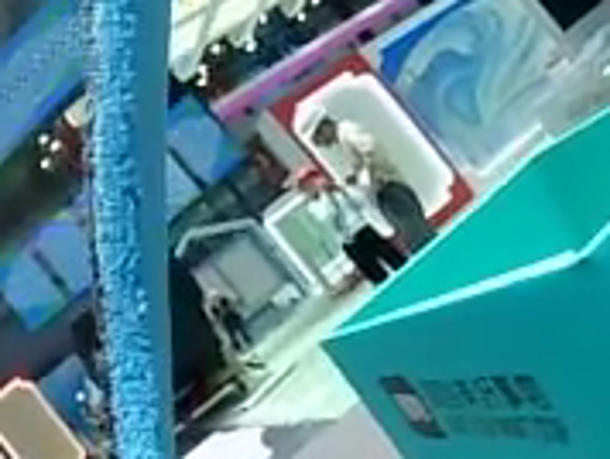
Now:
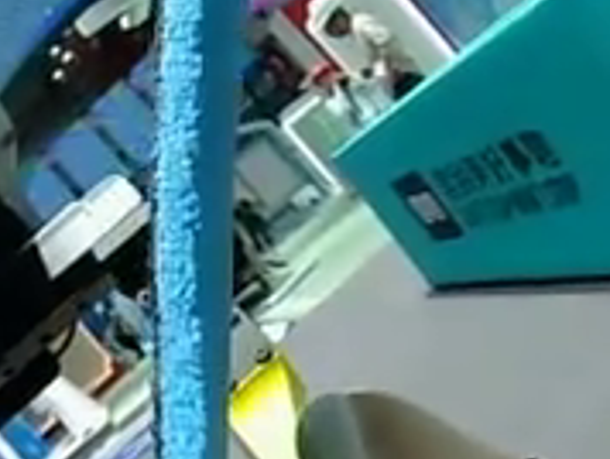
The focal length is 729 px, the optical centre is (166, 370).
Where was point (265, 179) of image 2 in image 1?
[247, 278]
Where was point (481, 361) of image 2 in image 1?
out of view
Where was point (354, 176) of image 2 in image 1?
[340, 360]
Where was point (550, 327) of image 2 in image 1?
out of view
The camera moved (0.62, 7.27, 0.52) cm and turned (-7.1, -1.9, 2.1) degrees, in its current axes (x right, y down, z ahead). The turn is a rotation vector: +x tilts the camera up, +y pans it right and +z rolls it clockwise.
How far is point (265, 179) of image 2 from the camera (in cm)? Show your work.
In image 1: (247, 278)
Lens distortion: small
Corrected for the turn = (247, 278) rotated by (7.1, 1.9, -2.1) degrees = (269, 180)
Disparity in x = 269 - 265 = 4 px, too small to triangulate
Depth by eye ≈ 805.0 cm
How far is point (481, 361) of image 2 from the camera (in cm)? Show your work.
In image 1: out of view, so can't triangulate
Depth by eye ≈ 39.6 cm
